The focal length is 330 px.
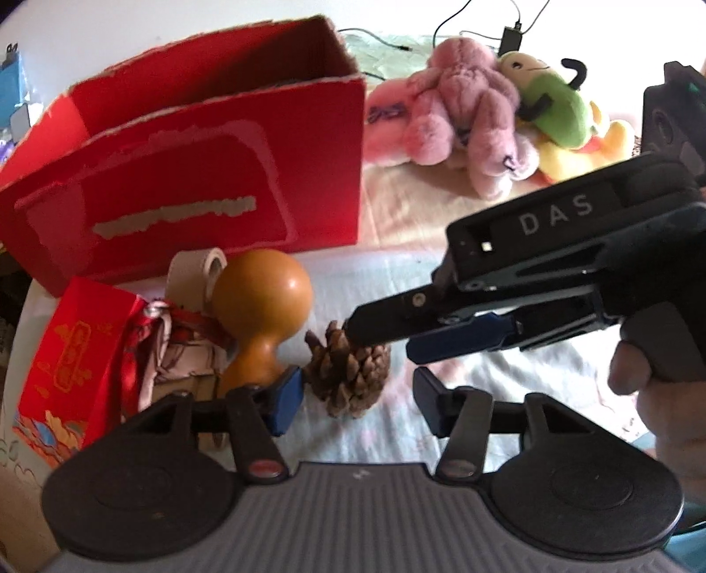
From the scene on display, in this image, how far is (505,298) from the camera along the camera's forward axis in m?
0.096

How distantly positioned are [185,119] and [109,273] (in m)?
0.147

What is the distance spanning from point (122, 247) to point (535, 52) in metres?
0.928

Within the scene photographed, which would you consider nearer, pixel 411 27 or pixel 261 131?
pixel 261 131

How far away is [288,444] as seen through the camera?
0.167 m

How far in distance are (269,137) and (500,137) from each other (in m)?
0.169

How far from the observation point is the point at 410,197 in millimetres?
271

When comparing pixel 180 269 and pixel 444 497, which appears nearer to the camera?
pixel 444 497

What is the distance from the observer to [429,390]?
11.2cm

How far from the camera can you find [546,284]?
0.305 ft

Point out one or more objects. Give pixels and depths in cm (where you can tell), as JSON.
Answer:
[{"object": "orange gourd", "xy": [260, 309], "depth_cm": 16.0}, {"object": "red box", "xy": [199, 185], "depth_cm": 16.2}, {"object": "tape roll", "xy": [197, 278], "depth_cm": 18.0}, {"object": "red gift bag", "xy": [71, 348]}]

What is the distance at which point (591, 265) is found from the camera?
0.079 metres

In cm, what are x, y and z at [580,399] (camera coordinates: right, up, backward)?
(15.1, -7.5, -18.3)

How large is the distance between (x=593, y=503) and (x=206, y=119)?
0.637 feet

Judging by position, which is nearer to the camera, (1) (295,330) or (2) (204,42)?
(1) (295,330)

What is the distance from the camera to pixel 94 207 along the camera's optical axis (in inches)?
5.71

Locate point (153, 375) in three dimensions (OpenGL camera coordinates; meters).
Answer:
(-0.113, -0.045, -0.146)

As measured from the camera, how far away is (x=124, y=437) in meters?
0.058
